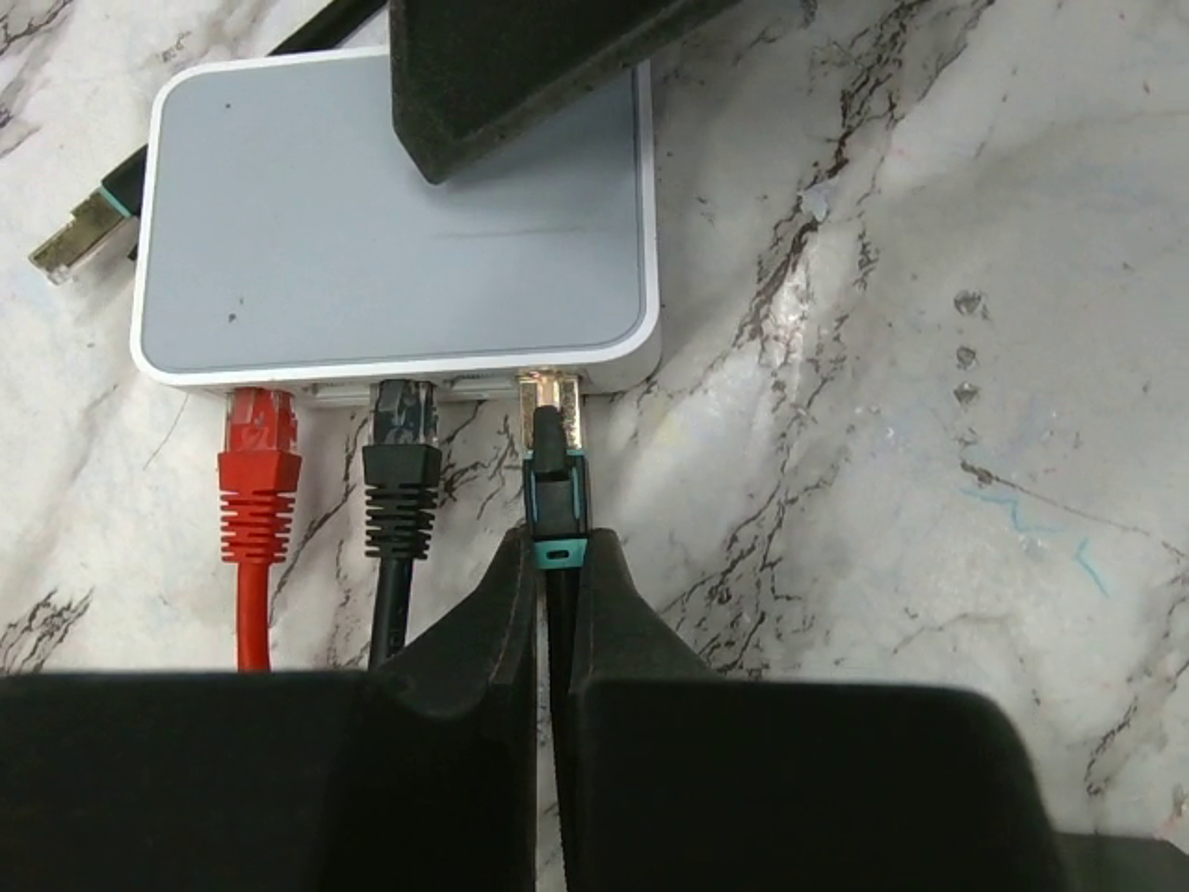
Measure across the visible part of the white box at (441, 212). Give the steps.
True size ~ 10.1 cm
Endpoints: (141, 224), (655, 205)
Size in pixels = sqrt((655 - 141)**2 + (224 - 205)**2) = 514 px
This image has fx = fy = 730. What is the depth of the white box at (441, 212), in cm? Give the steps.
Depth = focal length * true size / size in pixels = 730 * 10.1 / 514 = 14.3 cm
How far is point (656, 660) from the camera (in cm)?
8.3
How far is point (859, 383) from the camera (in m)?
0.15
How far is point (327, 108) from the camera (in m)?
0.14
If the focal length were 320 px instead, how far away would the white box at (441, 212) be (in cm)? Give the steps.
Depth = focal length * true size / size in pixels = 320 * 10.1 / 514 = 6.3 cm
